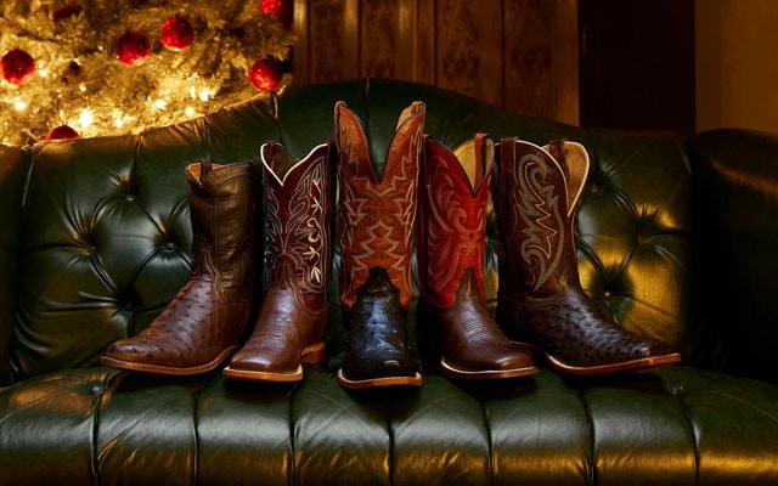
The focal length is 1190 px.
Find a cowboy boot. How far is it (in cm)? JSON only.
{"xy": [378, 250], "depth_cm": 167.9}
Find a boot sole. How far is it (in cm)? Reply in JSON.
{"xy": [610, 367], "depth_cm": 154.8}
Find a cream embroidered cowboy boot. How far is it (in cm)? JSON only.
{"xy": [554, 265], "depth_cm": 171.1}
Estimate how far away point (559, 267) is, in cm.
171.1
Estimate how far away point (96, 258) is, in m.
1.863
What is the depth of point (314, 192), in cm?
172.1
